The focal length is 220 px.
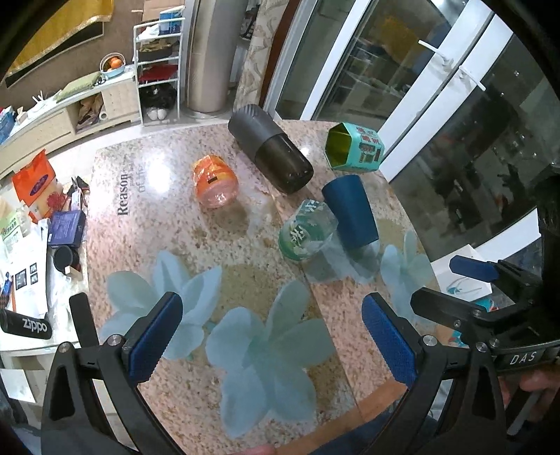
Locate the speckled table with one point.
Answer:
(217, 252)

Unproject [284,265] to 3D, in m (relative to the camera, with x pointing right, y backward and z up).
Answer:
(0.013, -0.296, -0.045)

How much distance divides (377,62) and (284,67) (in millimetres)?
1036

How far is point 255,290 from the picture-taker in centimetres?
27.0

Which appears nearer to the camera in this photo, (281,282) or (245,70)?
(281,282)

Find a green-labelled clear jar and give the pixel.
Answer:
(306, 229)

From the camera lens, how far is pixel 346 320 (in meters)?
0.28

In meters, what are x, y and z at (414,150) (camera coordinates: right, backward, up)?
(0.513, -0.628, 0.303)

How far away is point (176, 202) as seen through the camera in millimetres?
292

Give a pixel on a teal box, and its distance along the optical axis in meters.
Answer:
[354, 147], 0.341 meters

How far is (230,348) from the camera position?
229mm

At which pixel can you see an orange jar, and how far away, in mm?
[215,180], 255 mm

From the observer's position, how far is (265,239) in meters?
0.30

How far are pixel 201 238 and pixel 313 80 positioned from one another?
1.57 meters

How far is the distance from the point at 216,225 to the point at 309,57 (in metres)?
1.49

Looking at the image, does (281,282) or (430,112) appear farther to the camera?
(430,112)

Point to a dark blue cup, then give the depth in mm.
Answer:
[351, 210], 305 mm

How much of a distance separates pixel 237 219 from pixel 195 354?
193 mm

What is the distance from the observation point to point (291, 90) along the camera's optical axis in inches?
54.48

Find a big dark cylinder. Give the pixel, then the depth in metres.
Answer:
(271,152), 0.308 metres

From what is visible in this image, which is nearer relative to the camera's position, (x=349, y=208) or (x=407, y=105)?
(x=349, y=208)

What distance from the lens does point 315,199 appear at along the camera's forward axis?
0.36 meters

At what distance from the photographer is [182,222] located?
11.08 inches
